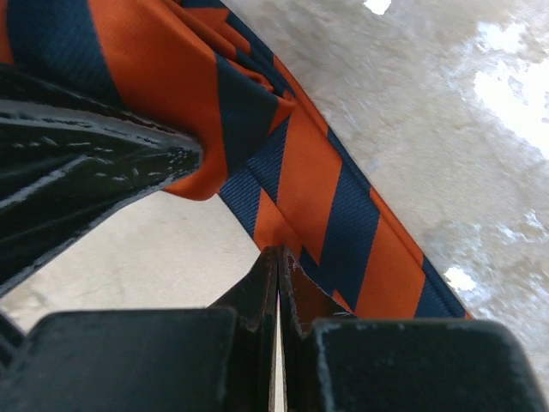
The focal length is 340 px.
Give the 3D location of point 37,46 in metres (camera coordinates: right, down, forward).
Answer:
(-0.050, -0.034, 0.069)

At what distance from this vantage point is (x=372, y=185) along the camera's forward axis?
134mm

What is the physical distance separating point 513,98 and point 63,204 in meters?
0.136

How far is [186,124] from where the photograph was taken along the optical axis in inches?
3.71

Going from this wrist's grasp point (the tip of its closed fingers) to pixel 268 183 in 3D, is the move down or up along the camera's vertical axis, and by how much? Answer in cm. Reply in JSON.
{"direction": "up", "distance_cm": 3.0}

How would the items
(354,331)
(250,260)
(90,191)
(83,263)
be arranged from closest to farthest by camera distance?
(354,331)
(90,191)
(250,260)
(83,263)

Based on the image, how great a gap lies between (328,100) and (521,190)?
76mm

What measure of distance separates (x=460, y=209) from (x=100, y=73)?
4.82 inches

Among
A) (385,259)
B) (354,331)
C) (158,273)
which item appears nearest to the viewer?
(354,331)

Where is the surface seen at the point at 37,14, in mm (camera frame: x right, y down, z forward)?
(-49, -39, 66)

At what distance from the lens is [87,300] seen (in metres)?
0.232

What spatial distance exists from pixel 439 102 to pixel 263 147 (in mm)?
66

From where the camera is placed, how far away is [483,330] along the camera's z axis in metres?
0.032

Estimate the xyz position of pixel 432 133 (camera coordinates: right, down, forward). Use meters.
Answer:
(0.054, -0.028, 0.120)

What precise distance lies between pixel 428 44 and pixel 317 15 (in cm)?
4.0

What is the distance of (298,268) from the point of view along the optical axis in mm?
115

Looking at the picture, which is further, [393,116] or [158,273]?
[158,273]

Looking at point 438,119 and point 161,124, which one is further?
point 438,119

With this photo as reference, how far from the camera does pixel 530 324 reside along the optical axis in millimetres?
131

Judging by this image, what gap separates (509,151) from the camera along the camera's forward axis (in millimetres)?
114

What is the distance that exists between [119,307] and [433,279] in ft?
0.632

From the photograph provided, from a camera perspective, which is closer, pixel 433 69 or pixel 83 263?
pixel 433 69

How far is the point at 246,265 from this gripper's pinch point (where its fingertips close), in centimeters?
2.9

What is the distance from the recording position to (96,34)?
69 mm

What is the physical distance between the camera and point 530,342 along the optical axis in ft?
0.437

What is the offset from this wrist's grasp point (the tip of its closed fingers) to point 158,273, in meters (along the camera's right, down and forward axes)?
(-0.070, 0.018, 0.047)

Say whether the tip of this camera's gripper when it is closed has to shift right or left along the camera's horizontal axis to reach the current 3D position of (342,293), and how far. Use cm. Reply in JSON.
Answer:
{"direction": "right", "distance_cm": 2.8}
